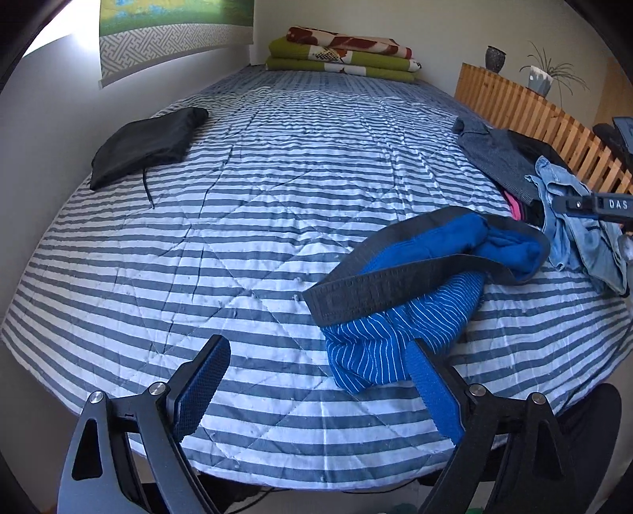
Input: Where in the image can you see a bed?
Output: (x=237, y=222)
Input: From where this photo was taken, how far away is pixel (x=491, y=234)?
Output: 0.237 metres
